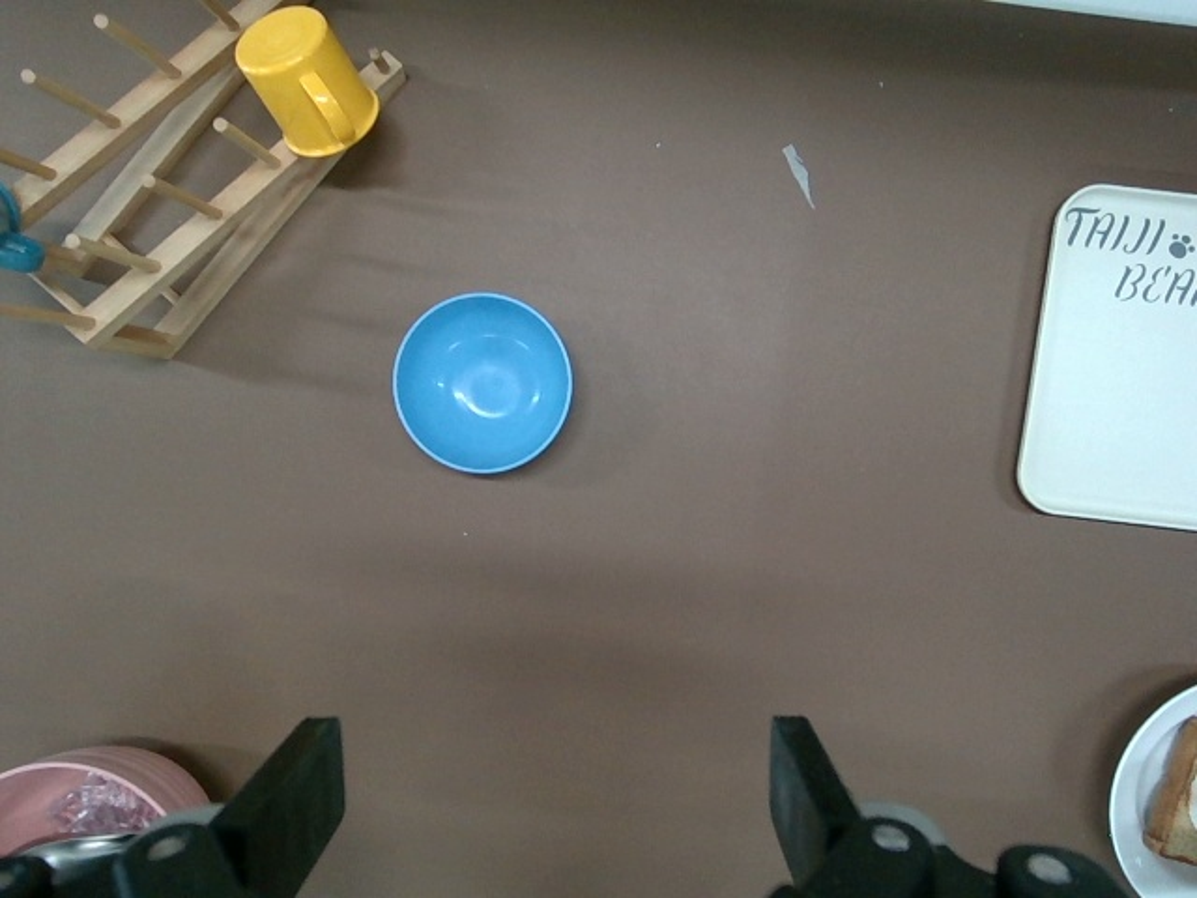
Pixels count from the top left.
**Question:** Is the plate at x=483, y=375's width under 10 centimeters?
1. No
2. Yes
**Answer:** 1

